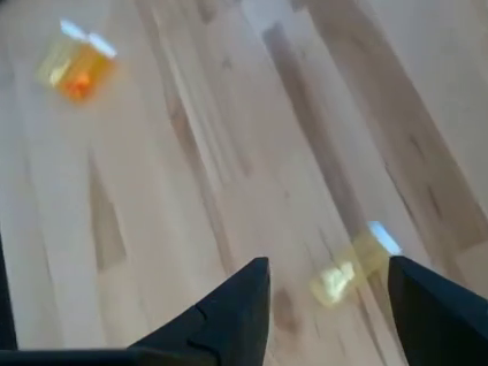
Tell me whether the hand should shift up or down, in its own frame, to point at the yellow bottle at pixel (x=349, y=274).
down
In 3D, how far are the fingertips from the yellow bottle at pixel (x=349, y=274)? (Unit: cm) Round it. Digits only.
15
